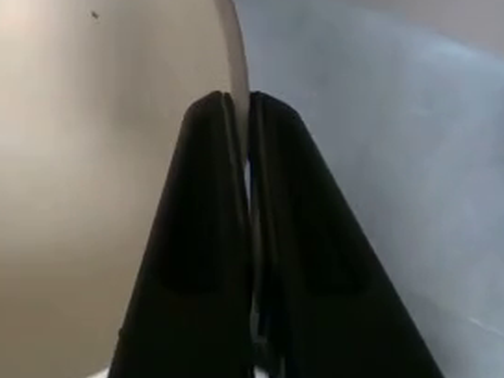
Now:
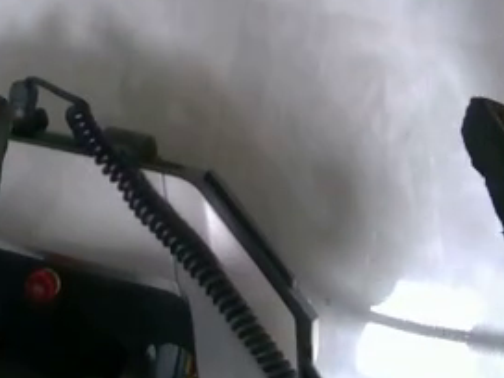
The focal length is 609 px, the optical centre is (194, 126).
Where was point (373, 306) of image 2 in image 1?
out of view
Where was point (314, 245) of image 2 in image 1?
out of view
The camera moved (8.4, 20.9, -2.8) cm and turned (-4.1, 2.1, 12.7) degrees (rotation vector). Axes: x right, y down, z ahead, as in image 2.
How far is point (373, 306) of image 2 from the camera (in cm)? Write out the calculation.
Match in image 1: out of view, so can't triangulate
Depth by eye: about 69.5 cm
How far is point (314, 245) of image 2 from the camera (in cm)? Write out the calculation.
Match in image 1: out of view, so can't triangulate
Depth by eye: about 70.5 cm
